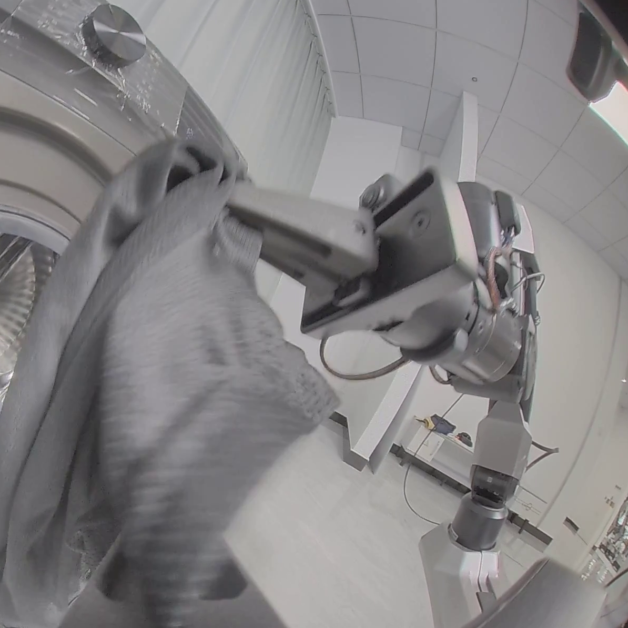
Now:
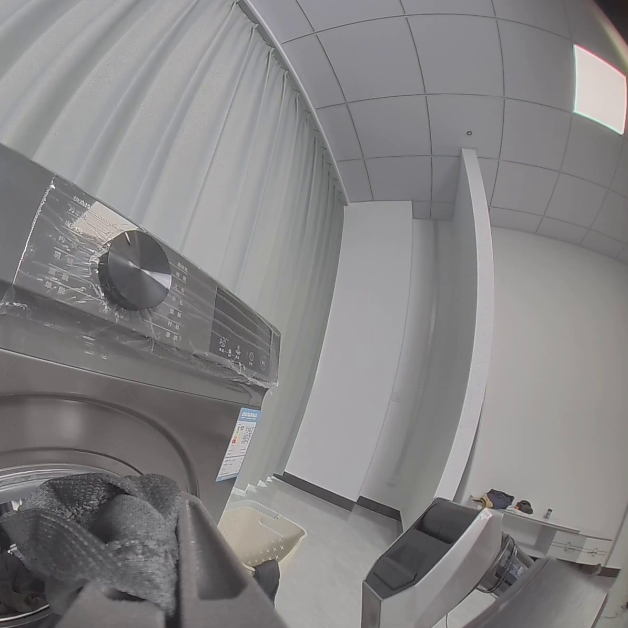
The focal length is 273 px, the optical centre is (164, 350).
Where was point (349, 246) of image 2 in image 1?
[331, 157]
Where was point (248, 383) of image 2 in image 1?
hidden
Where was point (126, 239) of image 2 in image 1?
[109, 9]
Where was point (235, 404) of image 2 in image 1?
hidden
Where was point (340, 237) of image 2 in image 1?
[323, 147]
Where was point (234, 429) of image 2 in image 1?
hidden
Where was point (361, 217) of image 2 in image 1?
[348, 132]
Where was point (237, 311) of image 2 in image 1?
[206, 117]
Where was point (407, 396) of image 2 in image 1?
hidden
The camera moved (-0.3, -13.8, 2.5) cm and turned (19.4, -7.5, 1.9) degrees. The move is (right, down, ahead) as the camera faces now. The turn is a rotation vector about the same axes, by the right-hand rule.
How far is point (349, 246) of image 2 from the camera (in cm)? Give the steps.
In image 1: (331, 157)
Lens distortion: too large to triangulate
Depth by eye ≈ 233.5 cm
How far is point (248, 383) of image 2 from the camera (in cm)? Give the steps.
In image 1: hidden, so can't triangulate
Depth by eye ≈ 35.4 cm
